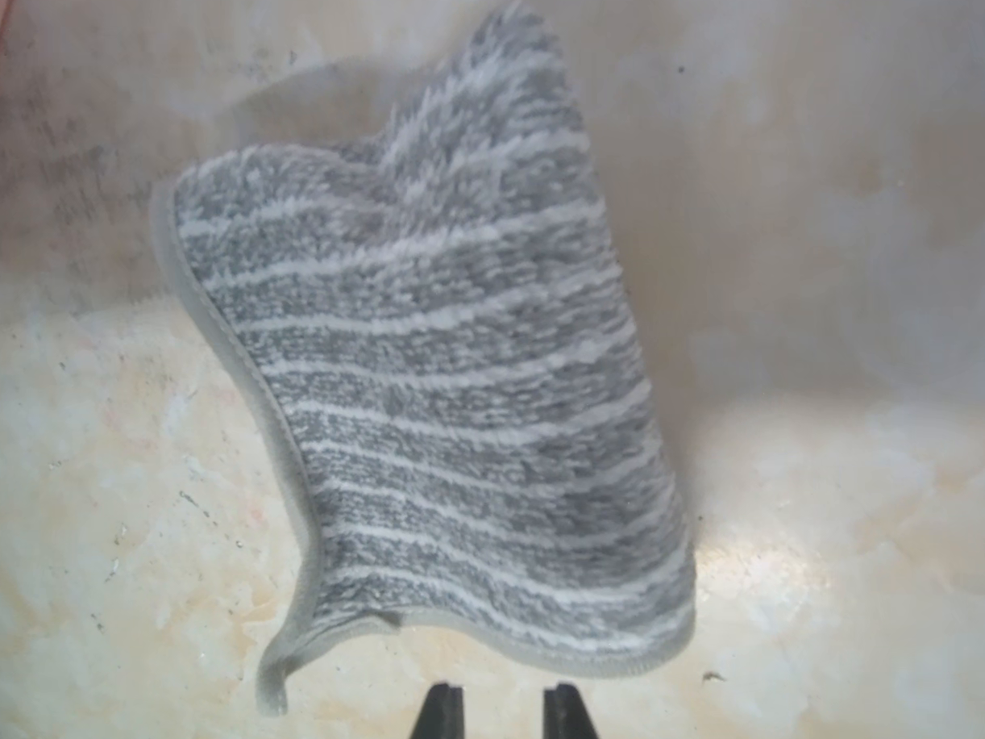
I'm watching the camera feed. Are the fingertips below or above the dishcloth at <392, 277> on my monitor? below
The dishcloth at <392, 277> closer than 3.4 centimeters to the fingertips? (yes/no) no
